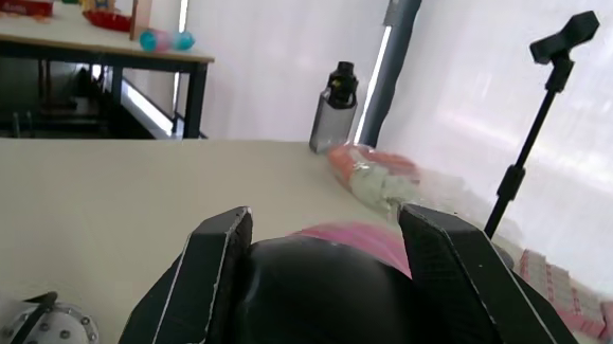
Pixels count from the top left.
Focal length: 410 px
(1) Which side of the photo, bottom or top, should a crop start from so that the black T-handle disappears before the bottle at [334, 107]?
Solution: bottom
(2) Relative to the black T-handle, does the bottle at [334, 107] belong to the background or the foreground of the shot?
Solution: the background
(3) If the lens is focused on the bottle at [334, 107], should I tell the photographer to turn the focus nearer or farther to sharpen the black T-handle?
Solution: nearer
